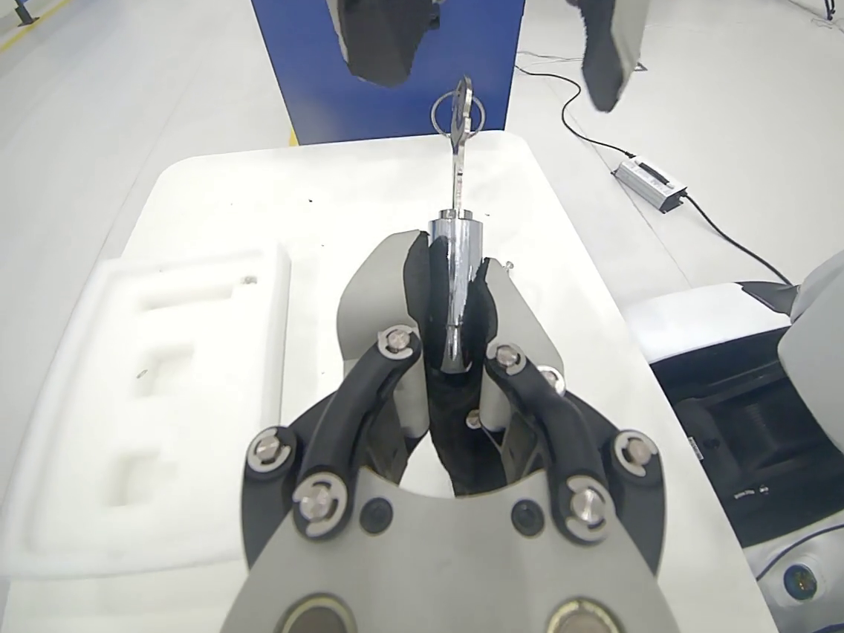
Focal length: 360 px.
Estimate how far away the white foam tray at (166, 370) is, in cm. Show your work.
Physical span ≈ 29.2 cm
Opposite edges: (111, 573), (195, 260)
Span in the image = √((195 − 111)² + (573 − 260)²) = 324 px
Distance from the camera = focal length × physical span / span in the image = 360 × 29.2 / 324 = 32.4 cm
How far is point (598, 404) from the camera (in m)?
0.345
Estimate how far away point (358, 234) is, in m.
0.474
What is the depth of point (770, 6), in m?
3.230
